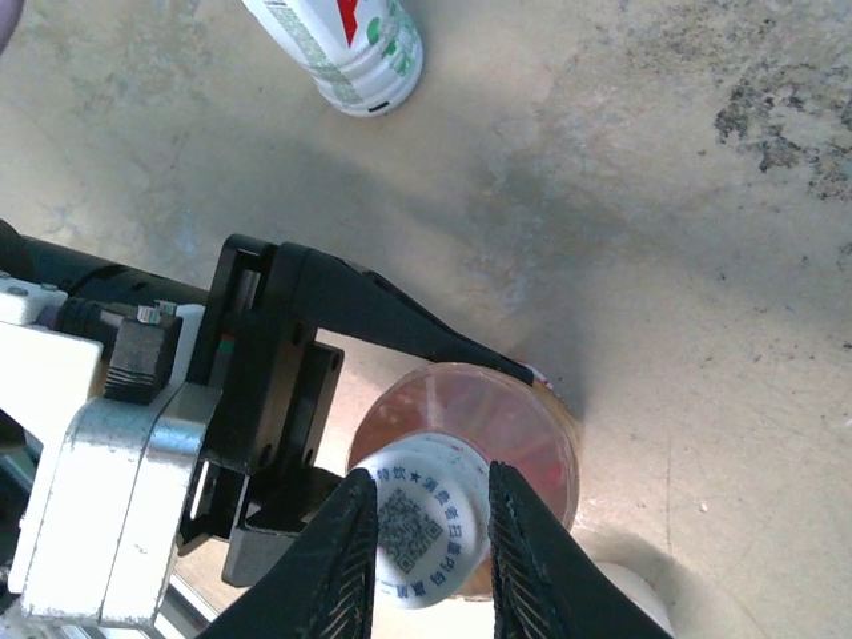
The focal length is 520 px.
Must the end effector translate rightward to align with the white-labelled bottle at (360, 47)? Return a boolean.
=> False
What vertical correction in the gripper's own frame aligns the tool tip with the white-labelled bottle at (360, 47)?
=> Up: 7.2 centimetres.
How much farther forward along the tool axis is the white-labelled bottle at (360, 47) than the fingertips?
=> About 22.0 centimetres.
